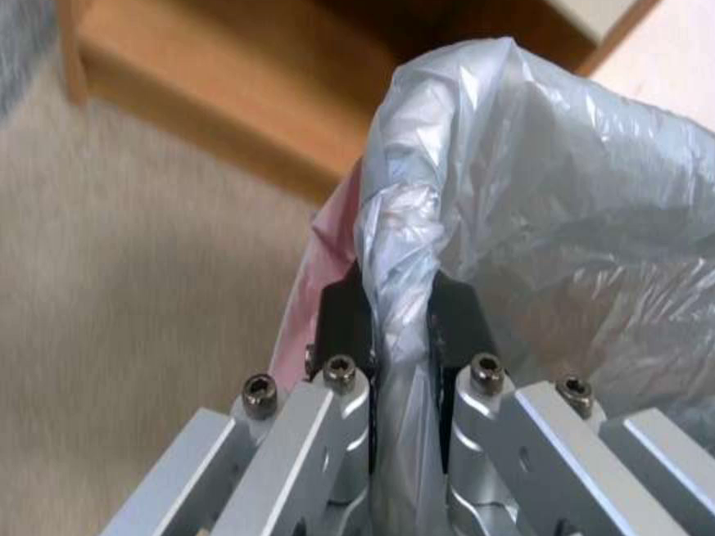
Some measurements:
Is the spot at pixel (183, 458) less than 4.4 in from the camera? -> yes
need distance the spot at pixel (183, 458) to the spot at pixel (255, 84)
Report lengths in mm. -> ~363 mm
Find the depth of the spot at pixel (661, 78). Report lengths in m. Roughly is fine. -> Approximately 0.71 m.
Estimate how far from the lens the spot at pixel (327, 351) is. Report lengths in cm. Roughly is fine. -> 10 cm from the camera.
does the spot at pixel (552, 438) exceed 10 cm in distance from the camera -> no
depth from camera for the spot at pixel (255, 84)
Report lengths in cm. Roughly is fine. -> The spot at pixel (255, 84) sits about 39 cm away.
